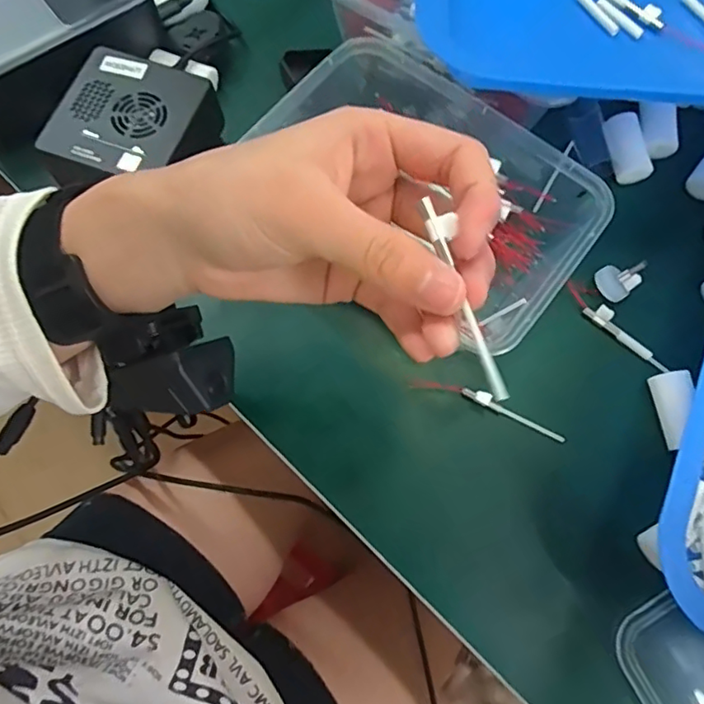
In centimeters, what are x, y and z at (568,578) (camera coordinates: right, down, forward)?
(11.3, 11.8, 29.3)

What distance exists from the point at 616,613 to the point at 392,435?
0.14 meters

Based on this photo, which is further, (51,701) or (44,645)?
(44,645)

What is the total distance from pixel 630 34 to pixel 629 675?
333 millimetres

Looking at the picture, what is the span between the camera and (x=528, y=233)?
31.1 centimetres

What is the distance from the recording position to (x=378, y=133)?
187mm

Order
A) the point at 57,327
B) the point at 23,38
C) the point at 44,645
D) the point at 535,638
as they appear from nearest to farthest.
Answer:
the point at 57,327
the point at 535,638
the point at 23,38
the point at 44,645

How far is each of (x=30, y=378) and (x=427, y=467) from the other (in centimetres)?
20.3

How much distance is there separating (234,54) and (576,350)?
290 mm

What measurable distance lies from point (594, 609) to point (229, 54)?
39.4 cm

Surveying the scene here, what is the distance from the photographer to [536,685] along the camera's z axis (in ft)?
0.91

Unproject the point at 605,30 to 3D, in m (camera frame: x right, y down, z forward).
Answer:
(0.139, -0.177, 0.308)

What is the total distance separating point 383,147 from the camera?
0.19m

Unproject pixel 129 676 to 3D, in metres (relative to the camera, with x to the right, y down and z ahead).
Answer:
(-0.142, 0.208, 0.359)

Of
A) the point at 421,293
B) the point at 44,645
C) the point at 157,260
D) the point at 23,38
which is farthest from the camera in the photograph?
the point at 44,645

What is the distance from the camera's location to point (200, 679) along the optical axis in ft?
1.25

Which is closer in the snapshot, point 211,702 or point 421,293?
point 421,293

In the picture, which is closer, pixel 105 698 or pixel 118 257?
pixel 118 257

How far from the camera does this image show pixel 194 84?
1.014ft

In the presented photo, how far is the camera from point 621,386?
0.31m

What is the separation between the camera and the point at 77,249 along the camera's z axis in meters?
0.21

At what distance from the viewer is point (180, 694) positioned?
37.3 centimetres

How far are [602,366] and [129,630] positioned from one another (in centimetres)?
36.5
